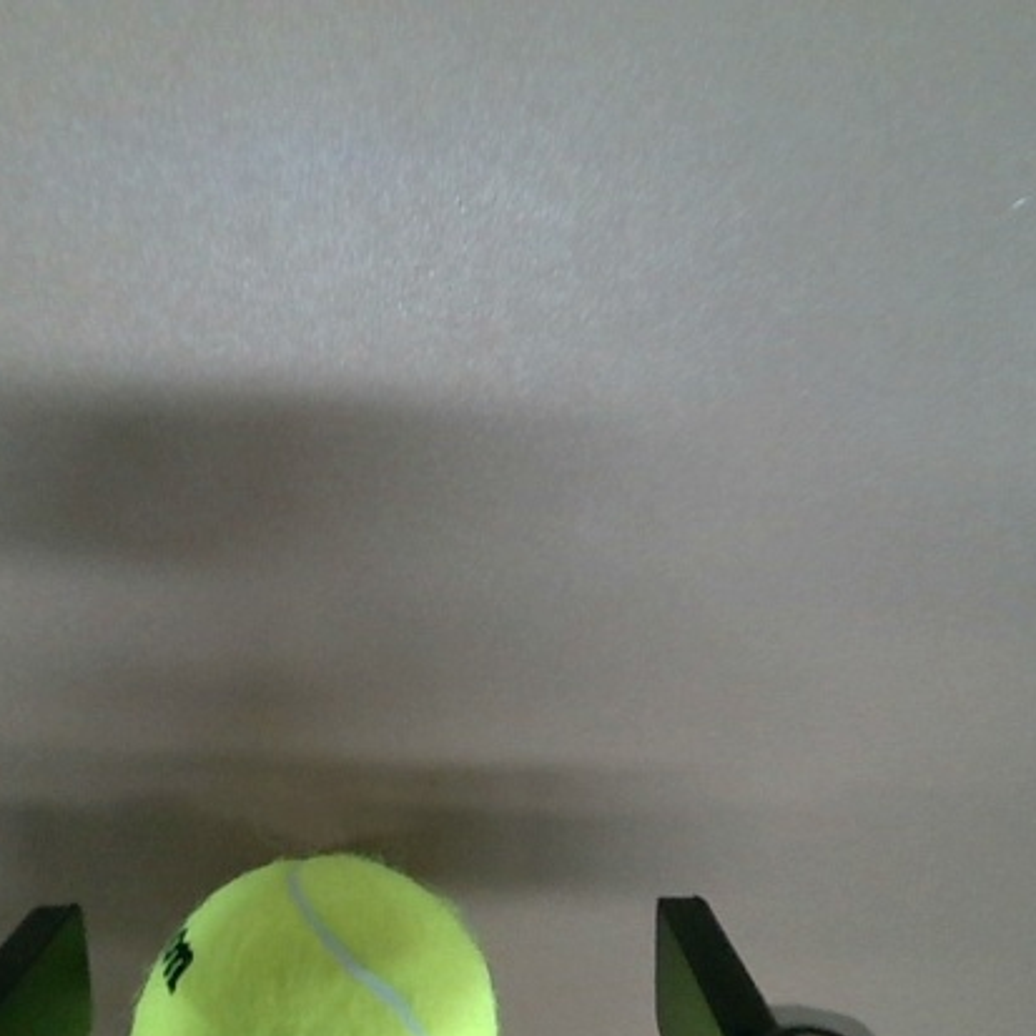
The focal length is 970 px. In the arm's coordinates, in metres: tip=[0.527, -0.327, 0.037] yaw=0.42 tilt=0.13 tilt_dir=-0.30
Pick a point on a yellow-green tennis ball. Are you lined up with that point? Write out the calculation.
Yellow-green tennis ball: at (314, 1017)
Where the gripper would land: (375, 959)
Offset right in the picture ≈ -0.010 m
Offset up in the picture ≈ 0.000 m
Picture right, in the arm's axes = (cos(yaw), sin(yaw)) = (cos(0.42), sin(0.42)) = (0.913, 0.408)
Picture up, in the arm's axes = (-sin(yaw), cos(yaw)) = (-0.408, 0.913)
Move = offset right * picture right + offset up * picture up = -0.010 * (0.913, 0.408) + 0.000 * (-0.408, 0.913) = (-0.009, -0.004) m
Goal = tip + move = (0.527, -0.327) + (-0.009, -0.004) = (0.518, -0.331) m
Distance to move = sqrt((-0.009)^2 + (-0.004)^2) = 0.010 m
Lined up (within 0.02 m)? 0.010 < 0.02, so yes
